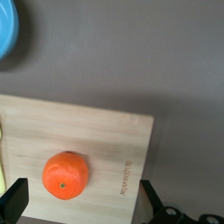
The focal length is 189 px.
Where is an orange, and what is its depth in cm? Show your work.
Pixel: (64, 175)
Edges: (58, 198), (73, 152)
Size in the image = sqrt((73 - 58)^2 + (198 - 152)^2) = 48 px
True size: about 7.5 cm
Distance = focal length * true size / size in the image = 189 * 7.5 / 48 = 29.5 cm
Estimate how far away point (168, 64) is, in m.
0.301
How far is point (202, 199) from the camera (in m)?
0.351
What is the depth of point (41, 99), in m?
0.327
